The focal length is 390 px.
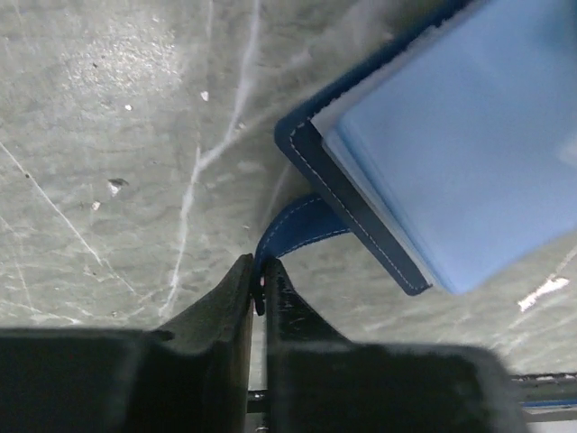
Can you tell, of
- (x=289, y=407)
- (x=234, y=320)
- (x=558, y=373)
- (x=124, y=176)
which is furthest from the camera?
(x=558, y=373)

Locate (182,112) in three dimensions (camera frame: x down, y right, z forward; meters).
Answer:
(-0.031, -0.031, 0.115)

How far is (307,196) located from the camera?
142 mm

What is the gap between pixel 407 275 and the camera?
15.1 cm

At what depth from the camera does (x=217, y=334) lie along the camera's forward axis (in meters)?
0.077

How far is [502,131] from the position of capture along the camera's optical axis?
0.105 metres

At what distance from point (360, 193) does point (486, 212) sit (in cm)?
4.0

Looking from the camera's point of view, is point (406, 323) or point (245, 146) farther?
point (406, 323)

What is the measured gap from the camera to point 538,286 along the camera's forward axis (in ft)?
0.665

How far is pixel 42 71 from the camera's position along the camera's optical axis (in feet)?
0.336

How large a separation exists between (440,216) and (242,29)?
3.07 inches

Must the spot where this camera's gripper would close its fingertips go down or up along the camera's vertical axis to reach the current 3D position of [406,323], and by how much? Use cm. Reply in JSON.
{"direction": "down", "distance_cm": 4.3}

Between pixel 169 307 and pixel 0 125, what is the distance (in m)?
0.113

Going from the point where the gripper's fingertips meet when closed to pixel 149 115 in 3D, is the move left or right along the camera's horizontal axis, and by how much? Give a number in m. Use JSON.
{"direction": "left", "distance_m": 0.031}

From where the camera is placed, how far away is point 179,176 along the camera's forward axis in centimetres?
13.3

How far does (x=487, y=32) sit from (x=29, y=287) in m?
0.200

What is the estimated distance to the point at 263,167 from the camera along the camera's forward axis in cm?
13.2

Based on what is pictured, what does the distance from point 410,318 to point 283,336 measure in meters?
0.165

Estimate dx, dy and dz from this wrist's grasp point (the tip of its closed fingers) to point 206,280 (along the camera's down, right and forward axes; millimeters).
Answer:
(12, -28, 31)

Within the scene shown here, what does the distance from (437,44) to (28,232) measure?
6.07 inches

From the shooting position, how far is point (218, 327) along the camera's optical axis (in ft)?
0.265

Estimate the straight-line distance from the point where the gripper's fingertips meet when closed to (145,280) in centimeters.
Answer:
6.3

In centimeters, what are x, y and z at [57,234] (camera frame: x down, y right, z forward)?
(0.7, -9.1, 15.0)

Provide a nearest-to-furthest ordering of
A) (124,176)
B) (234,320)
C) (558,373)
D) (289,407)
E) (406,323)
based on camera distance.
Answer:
(289,407) → (234,320) → (124,176) → (406,323) → (558,373)

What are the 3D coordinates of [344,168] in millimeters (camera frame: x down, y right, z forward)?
(-14, 16, 111)

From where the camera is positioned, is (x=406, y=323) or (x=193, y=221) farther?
(x=406, y=323)

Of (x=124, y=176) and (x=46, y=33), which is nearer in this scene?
(x=46, y=33)
